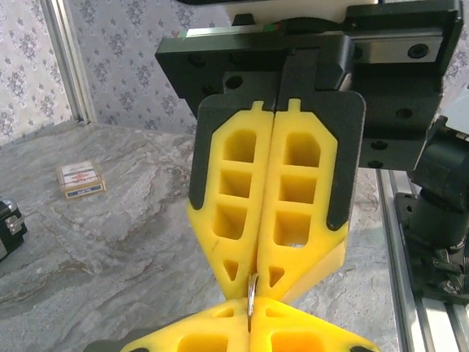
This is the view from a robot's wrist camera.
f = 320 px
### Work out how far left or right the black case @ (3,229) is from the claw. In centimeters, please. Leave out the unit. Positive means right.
-27.6

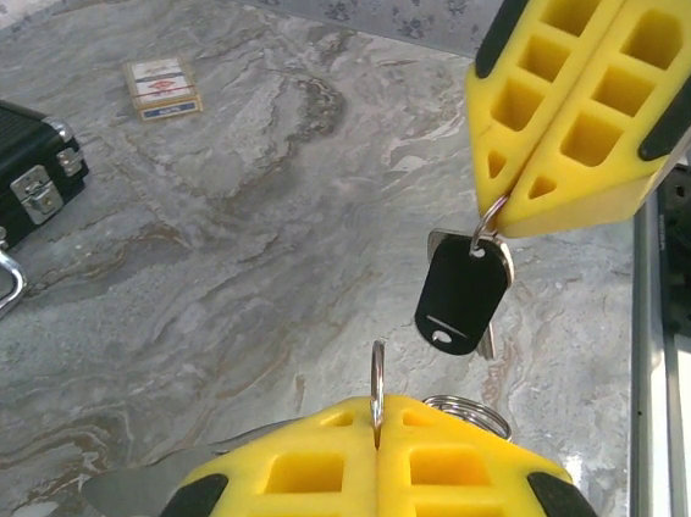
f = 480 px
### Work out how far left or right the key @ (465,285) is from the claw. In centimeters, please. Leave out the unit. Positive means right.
2.4

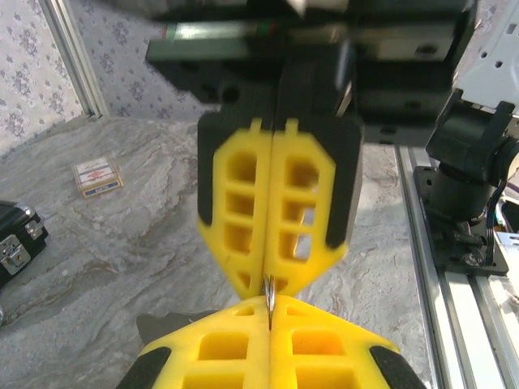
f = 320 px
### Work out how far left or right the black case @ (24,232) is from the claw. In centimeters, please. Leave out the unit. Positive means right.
-27.6

